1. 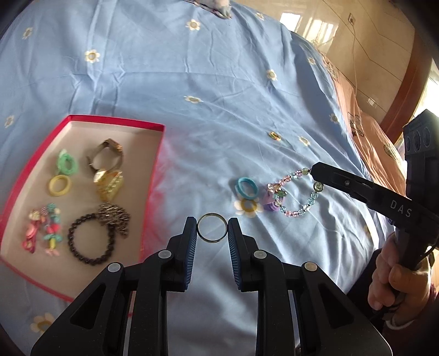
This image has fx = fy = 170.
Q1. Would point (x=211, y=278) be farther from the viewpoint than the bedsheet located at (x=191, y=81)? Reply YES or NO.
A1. NO

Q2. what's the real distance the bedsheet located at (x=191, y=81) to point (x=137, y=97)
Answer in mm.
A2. 165 mm

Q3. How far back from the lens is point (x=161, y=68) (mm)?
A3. 390 mm

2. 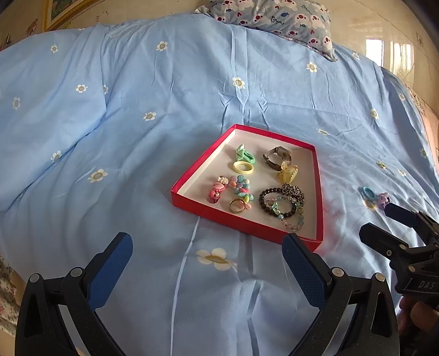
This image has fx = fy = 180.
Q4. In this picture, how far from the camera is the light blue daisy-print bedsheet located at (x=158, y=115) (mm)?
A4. 556 mm

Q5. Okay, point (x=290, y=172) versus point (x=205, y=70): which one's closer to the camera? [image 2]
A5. point (x=290, y=172)

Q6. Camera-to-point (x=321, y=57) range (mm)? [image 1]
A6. 564 mm

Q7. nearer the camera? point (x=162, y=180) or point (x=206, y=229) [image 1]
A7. point (x=206, y=229)

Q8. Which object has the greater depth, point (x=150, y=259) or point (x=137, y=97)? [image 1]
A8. point (x=137, y=97)

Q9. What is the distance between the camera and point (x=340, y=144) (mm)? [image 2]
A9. 434 mm

